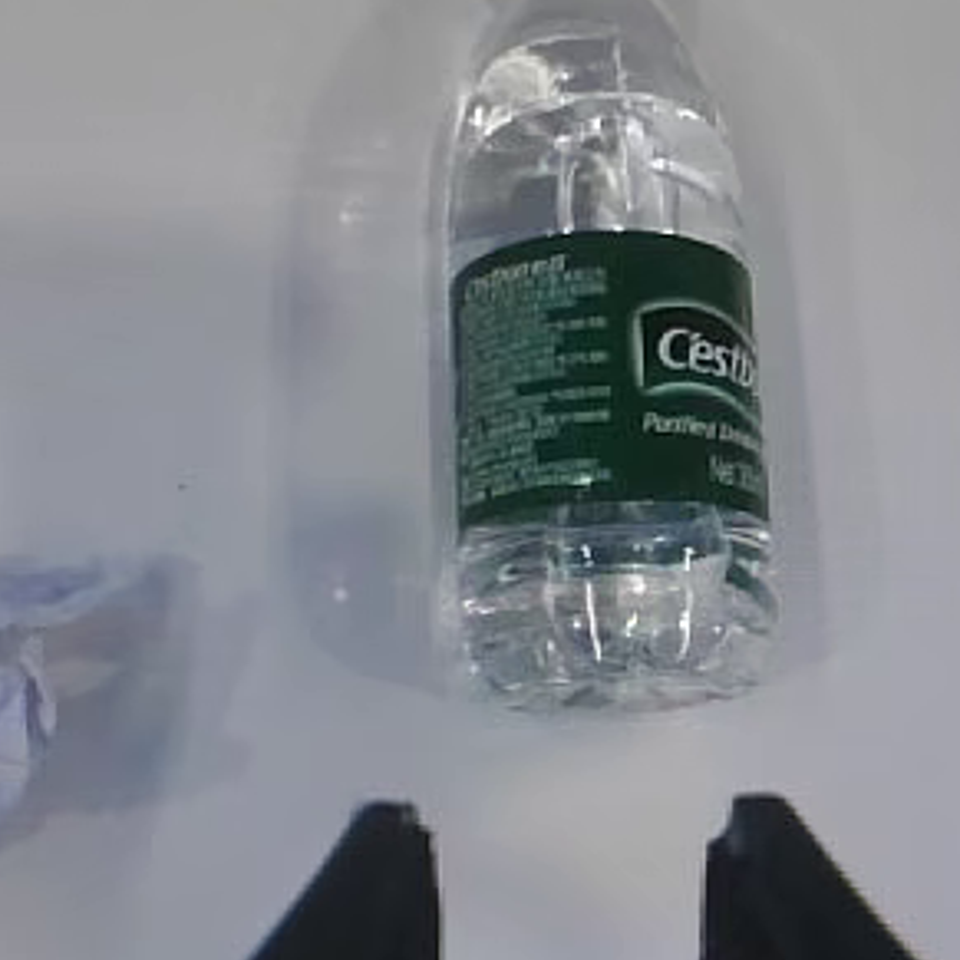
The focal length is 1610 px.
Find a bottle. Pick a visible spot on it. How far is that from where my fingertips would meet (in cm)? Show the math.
Where the fingertips would meet: at (566, 848), depth ≈ 12.1 cm
Bottle: at (615, 522), depth ≈ 28.7 cm
Forward = object depth − fingertip depth = 28.7 − 12.1 = 16.6 cm
Right of the fingertips ≈ 0.7 cm
Down from the fingertips ≈ -2.3 cm
Distance = √(forward² + right² + down²) = √(16.6² + 0.7² + (-2.3)²) = 16.8 cm
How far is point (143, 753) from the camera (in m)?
0.321
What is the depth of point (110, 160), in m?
0.357
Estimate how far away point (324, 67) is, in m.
0.369
